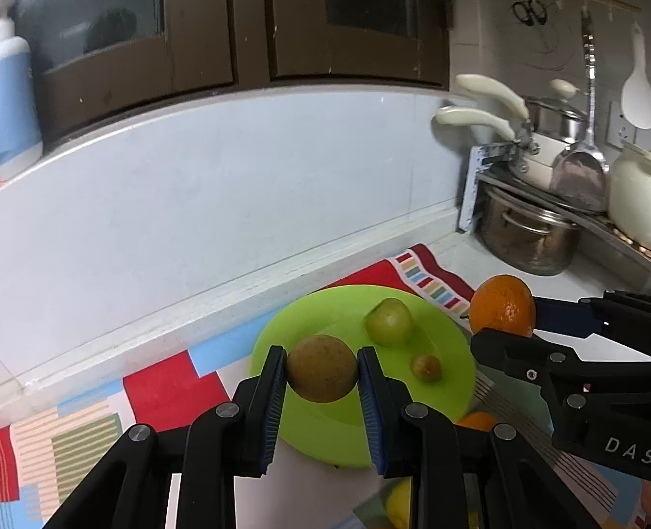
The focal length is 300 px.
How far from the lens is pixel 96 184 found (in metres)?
0.190

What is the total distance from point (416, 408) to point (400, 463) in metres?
0.018

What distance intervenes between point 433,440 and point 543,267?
46.5 centimetres

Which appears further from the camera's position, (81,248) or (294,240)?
(294,240)

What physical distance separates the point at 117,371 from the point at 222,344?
130 mm

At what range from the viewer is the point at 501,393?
0.244m

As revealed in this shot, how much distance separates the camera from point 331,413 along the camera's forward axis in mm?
241

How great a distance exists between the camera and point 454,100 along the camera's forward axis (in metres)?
0.388

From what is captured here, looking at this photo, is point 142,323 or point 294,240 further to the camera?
point 294,240

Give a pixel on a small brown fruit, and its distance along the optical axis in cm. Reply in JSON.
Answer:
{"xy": [426, 367], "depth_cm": 25.3}

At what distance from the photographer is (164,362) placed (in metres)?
0.277

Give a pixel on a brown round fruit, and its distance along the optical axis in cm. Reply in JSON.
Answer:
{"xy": [323, 370], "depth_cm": 10.2}

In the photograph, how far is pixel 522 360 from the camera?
0.097m

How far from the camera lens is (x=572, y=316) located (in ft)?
0.378

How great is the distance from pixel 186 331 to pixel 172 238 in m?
0.103

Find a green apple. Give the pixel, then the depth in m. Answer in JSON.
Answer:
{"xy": [390, 321], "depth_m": 0.283}

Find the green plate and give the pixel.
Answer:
(305, 333)

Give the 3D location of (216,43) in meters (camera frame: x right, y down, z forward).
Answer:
(-0.116, -0.241, 0.241)

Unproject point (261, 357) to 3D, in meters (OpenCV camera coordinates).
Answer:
(-0.063, 0.092, 0.279)

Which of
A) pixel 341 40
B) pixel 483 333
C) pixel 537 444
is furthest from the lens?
pixel 341 40

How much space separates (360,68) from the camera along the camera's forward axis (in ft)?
1.148
